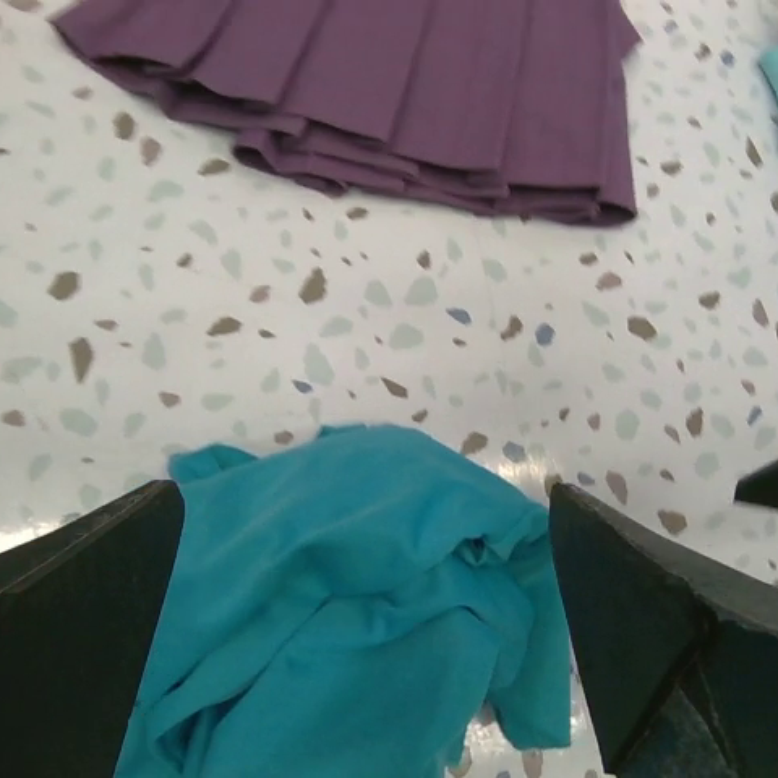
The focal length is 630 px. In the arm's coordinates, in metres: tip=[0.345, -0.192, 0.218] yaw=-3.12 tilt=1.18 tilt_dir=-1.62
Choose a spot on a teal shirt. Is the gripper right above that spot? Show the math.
Teal shirt: at (363, 592)
Where the gripper would land: (330, 542)
Offset right in the image ≈ 0.015 m
Offset up in the image ≈ -0.018 m
Image right, in the arm's axes = (cos(yaw), sin(yaw)) = (cos(-3.12), sin(-3.12)) = (-1.000, -0.022)
Image up, in the arm's axes = (-sin(yaw), cos(yaw)) = (0.022, -1.000)
Move = offset right × image right + offset up × image up = 0.015 × (-1.000, -0.022) + (-0.018) × (0.022, -1.000) = (-0.015, 0.018) m
Target = tip + move = (0.345, -0.192) + (-0.015, 0.018) = (0.330, -0.174) m
Distance to move = √((-0.015)² + 0.018²) = 0.023 m
Lined up (within 0.02 m)? 0.023 ≥ 0.02, so no
